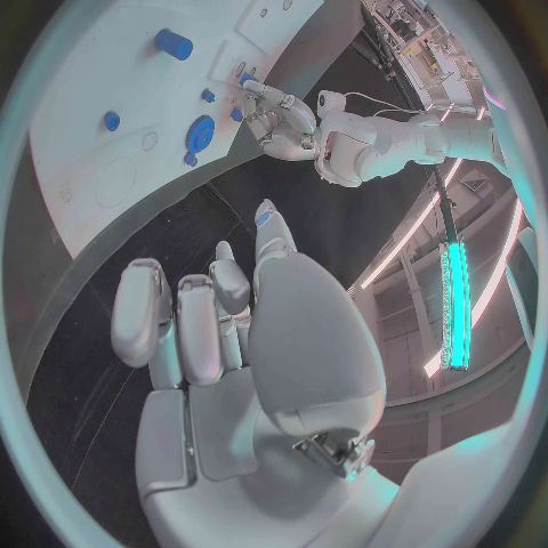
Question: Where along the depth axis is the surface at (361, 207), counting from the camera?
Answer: 97.5 centimeters

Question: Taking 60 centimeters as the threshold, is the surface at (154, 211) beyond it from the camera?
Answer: no

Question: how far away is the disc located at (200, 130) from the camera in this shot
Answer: 19.9 centimeters

